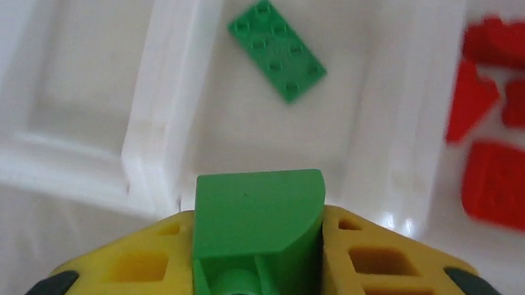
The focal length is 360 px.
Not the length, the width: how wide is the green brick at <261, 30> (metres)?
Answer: 0.030 m
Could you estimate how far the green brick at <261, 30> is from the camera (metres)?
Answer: 0.223 m
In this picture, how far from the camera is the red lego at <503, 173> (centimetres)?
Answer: 20.9 cm
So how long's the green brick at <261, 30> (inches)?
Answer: 2.4 in
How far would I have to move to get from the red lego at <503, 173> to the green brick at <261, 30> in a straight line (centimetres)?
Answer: 16.7 cm
